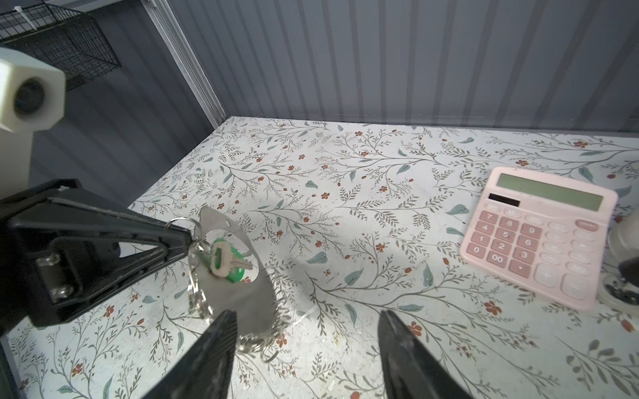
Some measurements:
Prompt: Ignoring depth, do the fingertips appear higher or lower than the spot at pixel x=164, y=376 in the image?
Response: higher

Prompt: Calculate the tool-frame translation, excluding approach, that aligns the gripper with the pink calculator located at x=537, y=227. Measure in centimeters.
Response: right 28.5 cm, then down 7.0 cm

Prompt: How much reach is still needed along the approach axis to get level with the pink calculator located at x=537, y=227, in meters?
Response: 0.162 m

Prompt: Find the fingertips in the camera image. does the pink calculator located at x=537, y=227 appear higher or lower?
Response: higher

